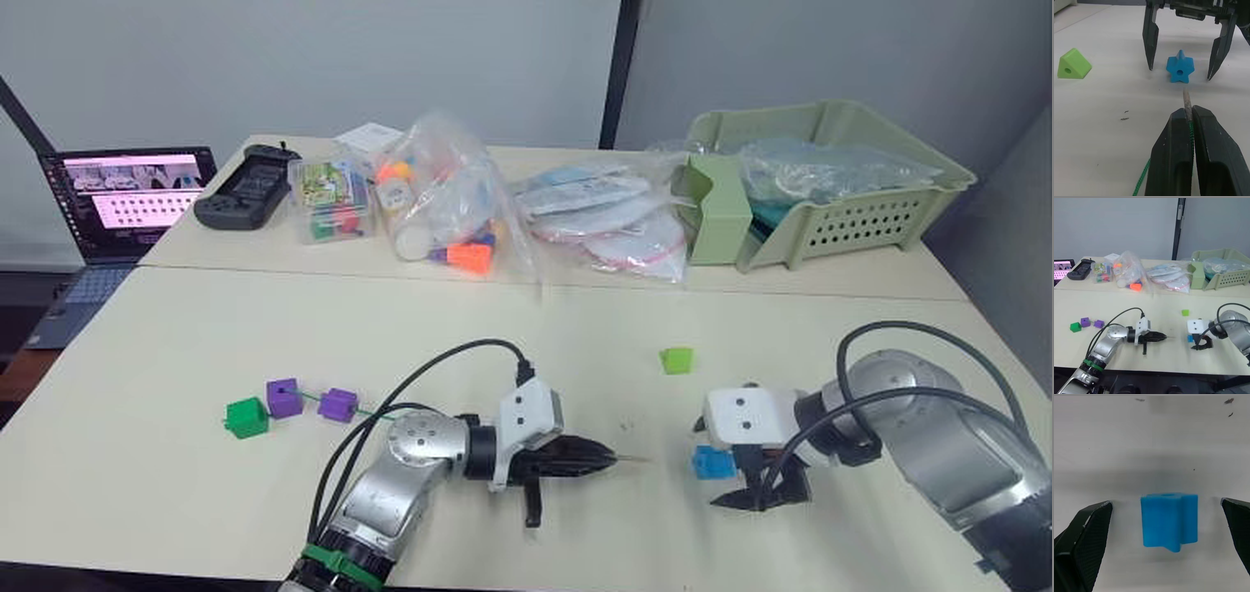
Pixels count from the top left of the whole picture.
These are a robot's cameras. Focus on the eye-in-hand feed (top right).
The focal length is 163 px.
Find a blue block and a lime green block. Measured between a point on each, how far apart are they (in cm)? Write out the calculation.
Blue block: pixel (1179, 72), depth ≈ 19.2 cm
Lime green block: pixel (1072, 63), depth ≈ 19.0 cm
Difference in the image plane ≈ 12.7 cm
Depth difference = 19.2 - 19.0 = 0.2 cm
Total distance = √(difference in the image plane² + depth difference²) = √(12.7² + 0.2²) = 12.7 cm
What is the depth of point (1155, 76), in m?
0.207
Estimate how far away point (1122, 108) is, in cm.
16.1
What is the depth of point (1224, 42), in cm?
17.8
